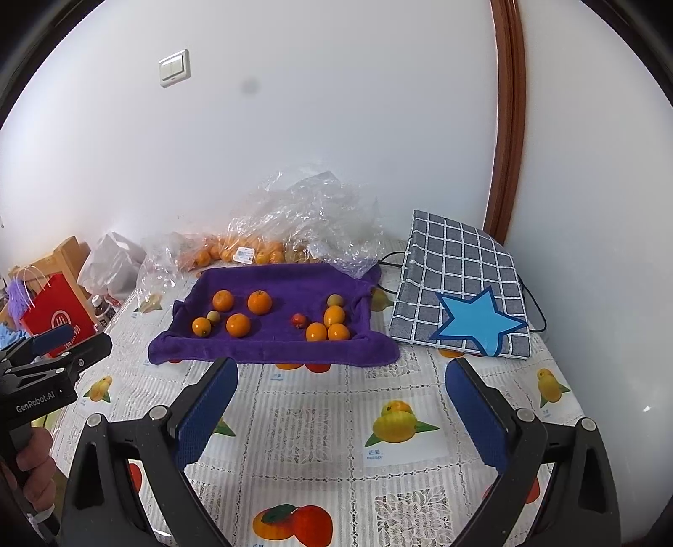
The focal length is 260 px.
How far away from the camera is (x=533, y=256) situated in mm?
482

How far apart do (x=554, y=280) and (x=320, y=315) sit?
0.488 metres

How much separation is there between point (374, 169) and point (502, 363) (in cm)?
49.3

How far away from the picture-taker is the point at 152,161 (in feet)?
1.702

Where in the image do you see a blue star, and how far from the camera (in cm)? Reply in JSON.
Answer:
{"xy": [478, 322], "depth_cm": 37.3}

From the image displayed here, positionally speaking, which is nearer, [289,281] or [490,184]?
[289,281]

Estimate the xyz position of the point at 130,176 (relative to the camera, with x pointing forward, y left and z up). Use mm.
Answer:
(533, 634, 331)

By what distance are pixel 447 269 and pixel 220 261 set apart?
534 millimetres

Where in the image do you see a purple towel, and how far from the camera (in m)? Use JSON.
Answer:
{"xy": [269, 349], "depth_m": 0.345}

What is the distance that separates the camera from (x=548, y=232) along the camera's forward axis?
41.9 cm

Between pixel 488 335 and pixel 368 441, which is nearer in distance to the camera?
pixel 368 441

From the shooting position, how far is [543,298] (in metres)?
0.450

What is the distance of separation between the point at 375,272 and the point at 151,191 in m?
0.676

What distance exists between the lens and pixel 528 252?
1.642ft

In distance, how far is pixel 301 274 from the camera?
51.2 centimetres

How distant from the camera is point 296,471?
230 mm

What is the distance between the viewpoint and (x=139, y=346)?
37.1 cm

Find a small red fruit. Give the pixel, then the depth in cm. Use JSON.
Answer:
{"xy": [298, 320], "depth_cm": 40.5}

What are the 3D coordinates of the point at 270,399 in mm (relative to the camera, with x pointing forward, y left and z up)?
(310, 93, -148)

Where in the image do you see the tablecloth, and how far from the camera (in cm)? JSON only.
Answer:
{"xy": [319, 425], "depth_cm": 27.9}

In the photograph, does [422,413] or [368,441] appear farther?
[422,413]
